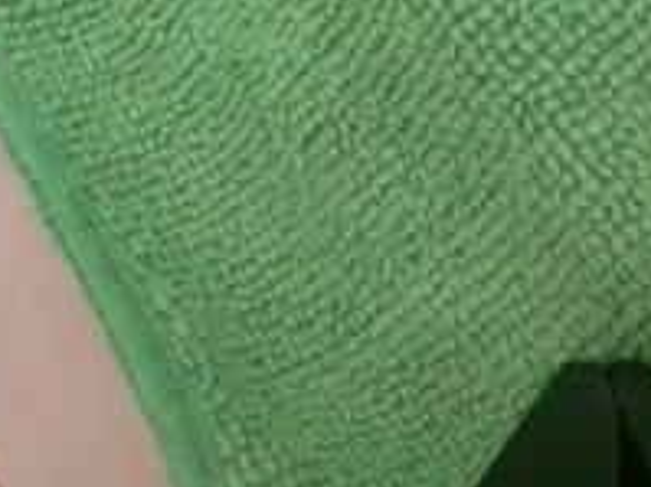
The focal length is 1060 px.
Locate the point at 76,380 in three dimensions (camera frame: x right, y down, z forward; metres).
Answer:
(-0.030, 0.017, 0.140)

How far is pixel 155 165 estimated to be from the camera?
0.130m

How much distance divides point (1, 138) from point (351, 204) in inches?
2.03

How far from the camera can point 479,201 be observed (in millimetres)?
106

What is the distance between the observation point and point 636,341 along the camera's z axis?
9.9cm

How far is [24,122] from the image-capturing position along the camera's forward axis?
0.140 metres

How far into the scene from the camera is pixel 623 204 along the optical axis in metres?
0.097

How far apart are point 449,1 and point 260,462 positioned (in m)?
0.058

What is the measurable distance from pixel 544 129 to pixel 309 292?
35 millimetres

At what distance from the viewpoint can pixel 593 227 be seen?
9.9 cm

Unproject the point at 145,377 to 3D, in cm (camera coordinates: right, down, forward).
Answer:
(-2.0, 1.6, 13.3)

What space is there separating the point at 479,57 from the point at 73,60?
5.5 centimetres

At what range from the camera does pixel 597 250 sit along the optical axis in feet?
0.327

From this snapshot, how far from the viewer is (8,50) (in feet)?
0.459

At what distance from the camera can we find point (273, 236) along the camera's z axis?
0.122 meters

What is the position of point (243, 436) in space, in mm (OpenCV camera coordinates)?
(-9, 23, 129)
